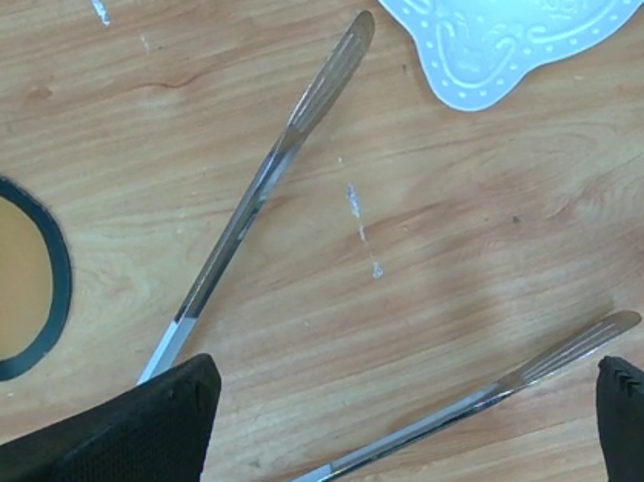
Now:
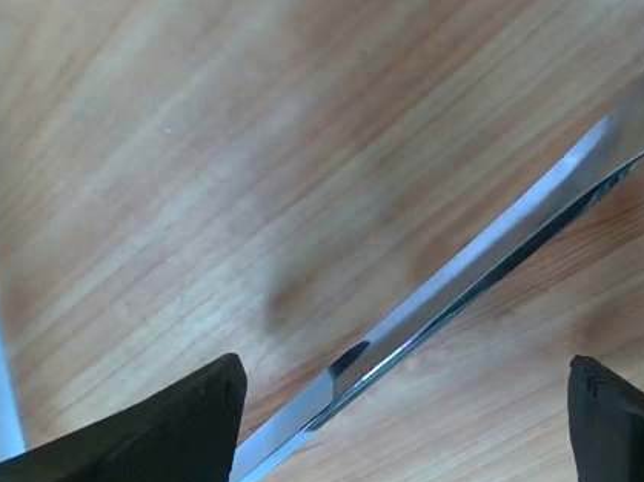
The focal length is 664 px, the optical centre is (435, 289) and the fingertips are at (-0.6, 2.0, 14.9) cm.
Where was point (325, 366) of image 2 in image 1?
[323, 466]
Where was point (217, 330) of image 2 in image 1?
[274, 427]
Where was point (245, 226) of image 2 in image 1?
[319, 379]
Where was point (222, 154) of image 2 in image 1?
[326, 342]
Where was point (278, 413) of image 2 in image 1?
out of view
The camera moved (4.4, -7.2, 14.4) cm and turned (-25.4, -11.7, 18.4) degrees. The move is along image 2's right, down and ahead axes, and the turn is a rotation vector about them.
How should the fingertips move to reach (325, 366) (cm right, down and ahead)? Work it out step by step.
Match in image 1: (323, 466)
Lens distortion: small
Corrected for the turn = (323, 466) rotated by (25.4, 11.7, -18.4) degrees = (473, 174)
Parallax in y = 174 - 366 = -192 px
Pixels from centre = 174 - 289 = -115 px
Depth = (focal length × move down - pixels from centre × move ahead) / parallax = (664 × (-7.2) - (-115) × 14.4) / (-192) = (-4780.8 - (-1656)) / (-192) = -3124.8 / (-192) = 16.3 cm
Right of the camera = (x - centre x) × depth / focal length = (325 - 435) × 16.3 / 664 = -2.7 cm
Down from the camera = (y - centre y) × depth / focal length = (366 - 289) × 16.3 / 664 = 1.9 cm
Offset = (right, down, depth) - fingertips = (-2.7, 1.9, 16.3) - (-0.6, 2.0, 14.9) = (-2.1, -0.1, 1.4) cm
Between the fingers? maybe
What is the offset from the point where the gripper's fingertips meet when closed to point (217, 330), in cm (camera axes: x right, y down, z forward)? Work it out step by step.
Match in image 1: (274, 427)
Lens distortion: small
Corrected for the turn = (274, 427) rotated by (25.4, 11.7, -18.4) degrees = (416, 153)
Parallax in x = 416 - 217 = 199 px
Pixels from centre = 416 - 435 = -19 px
Depth = (focal length × move right - pixels from centre × move ahead) / parallax = (664 × 4.4 - (-19) × 14.4) / 199 = (2921.6 - (-273.6)) / 199 = 3195.2 / 199 = 16.1 cm
Right of the camera = (x - centre x) × depth / focal length = (217 - 435) × 16.1 / 664 = -5.3 cm
Down from the camera = (y - centre y) × depth / focal length = (330 - 289) × 16.1 / 664 = 1.0 cm
Offset = (right, down, depth) - fingertips = (-5.3, 1.0, 16.1) - (-0.6, 2.0, 14.9) = (-4.7, -1.0, 1.2) cm
Between the fingers? maybe
